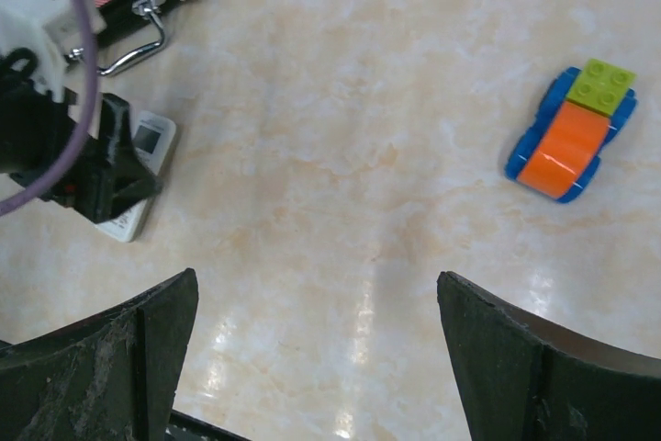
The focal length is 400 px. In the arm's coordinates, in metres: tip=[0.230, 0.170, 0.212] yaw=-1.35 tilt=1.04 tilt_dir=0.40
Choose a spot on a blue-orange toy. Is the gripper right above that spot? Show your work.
Blue-orange toy: pixel (588, 105)
Spot straight below the gripper: (387, 279)
Gap right in the picture ≈ 0.147 m
Gap up in the picture ≈ 0.122 m
Picture right, in the arm's axes = (cos(yaw), sin(yaw)) = (cos(-1.35), sin(-1.35)) = (0.219, -0.976)
Picture up, in the arm's axes = (-sin(yaw), cos(yaw)) = (0.976, 0.219)
Move = gap right * picture right + gap up * picture up = 0.147 * (0.219, -0.976) + 0.122 * (0.976, 0.219) = (0.151, -0.117) m
Goal = tip + move = (0.230, 0.170) + (0.151, -0.117) = (0.381, 0.053) m
Length of the move = sqrt(0.151^2 + (-0.117)^2) = 0.191 m
Lined up (within 0.02 m)? 0.191 >= 0.02, so no
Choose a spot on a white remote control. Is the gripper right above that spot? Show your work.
White remote control: pixel (155, 128)
Spot straight below the gripper: (387, 279)
Gap right in the picture ≈ -0.223 m
Gap up in the picture ≈ 0.146 m
Picture right, in the arm's axes = (cos(yaw), sin(yaw)) = (cos(-1.35), sin(-1.35)) = (0.219, -0.976)
Picture up, in the arm's axes = (-sin(yaw), cos(yaw)) = (0.976, 0.219)
Move = gap right * picture right + gap up * picture up = -0.223 * (0.219, -0.976) + 0.146 * (0.976, 0.219) = (0.094, 0.250) m
Goal = tip + move = (0.230, 0.170) + (0.094, 0.250) = (0.324, 0.420) m
Length of the move = sqrt(0.094^2 + 0.250^2) = 0.267 m
Lined up (within 0.02 m)? 0.267 >= 0.02, so no
